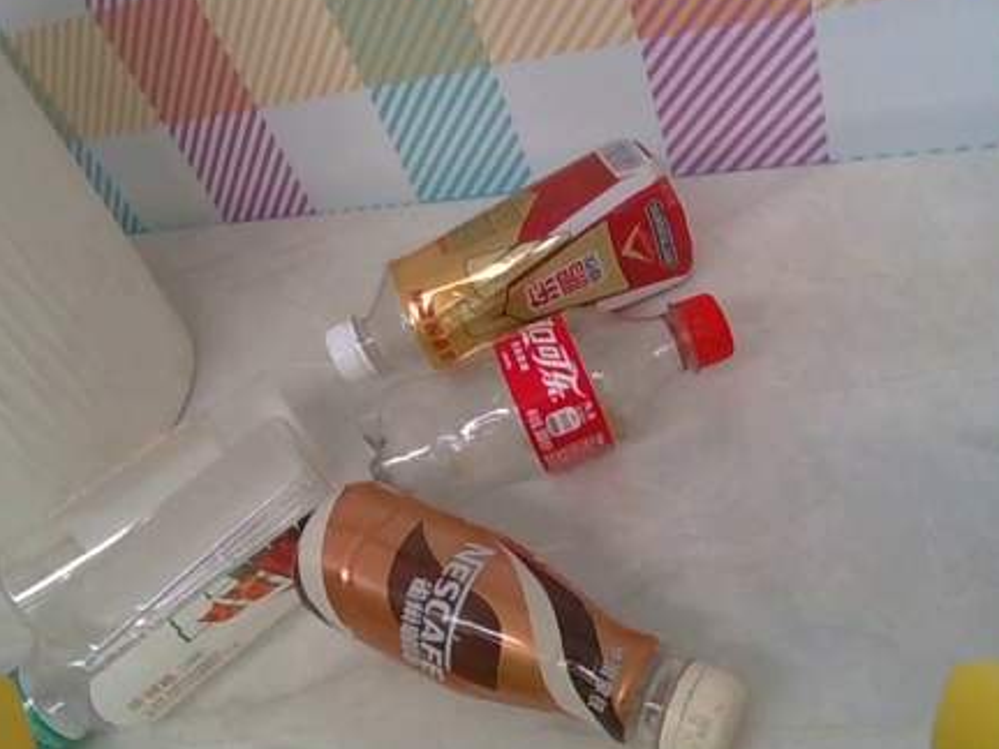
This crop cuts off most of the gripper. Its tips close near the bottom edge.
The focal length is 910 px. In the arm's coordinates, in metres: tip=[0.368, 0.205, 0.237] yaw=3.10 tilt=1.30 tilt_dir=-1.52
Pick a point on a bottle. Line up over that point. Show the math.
Bottle: pixel (419, 583)
Spot straight below the gripper: below the image
Offset right in the image ≈ -0.077 m
Offset up in the image ≈ 0.139 m
Image right, in the arm's axes = (cos(yaw), sin(yaw)) = (cos(3.10), sin(3.10)) = (-0.999, 0.042)
Image up, in the arm's axes = (-sin(yaw), cos(yaw)) = (-0.042, -0.999)
Move = offset right × image right + offset up × image up = -0.077 × (-0.999, 0.042) + 0.139 × (-0.042, -0.999) = (0.071, -0.142) m
Target = tip + move = (0.368, 0.205) + (0.071, -0.142) = (0.439, 0.063) m
Length of the move = √(0.071² + (-0.142)²) = 0.159 m
Already lined up (within 0.02 m)? 0.159 ≥ 0.02, so no
